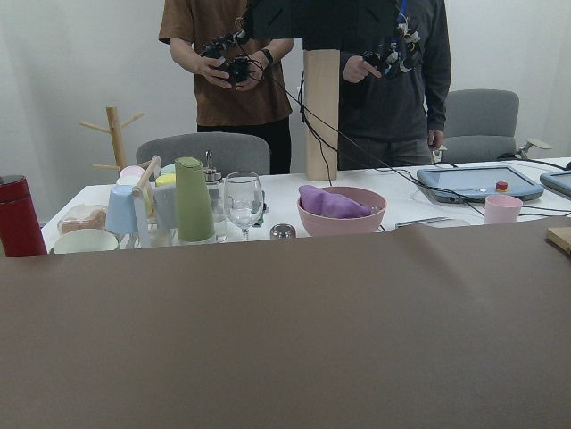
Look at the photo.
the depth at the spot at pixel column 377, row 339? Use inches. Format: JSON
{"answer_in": 19}

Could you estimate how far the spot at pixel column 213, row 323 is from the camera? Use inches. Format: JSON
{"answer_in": 21}

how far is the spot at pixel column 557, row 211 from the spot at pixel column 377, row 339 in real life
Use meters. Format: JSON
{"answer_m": 0.83}

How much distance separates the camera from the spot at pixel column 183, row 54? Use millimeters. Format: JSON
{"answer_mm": 1528}

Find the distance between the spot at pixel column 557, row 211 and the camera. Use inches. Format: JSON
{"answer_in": 42}

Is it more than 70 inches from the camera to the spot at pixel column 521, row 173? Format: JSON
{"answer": false}

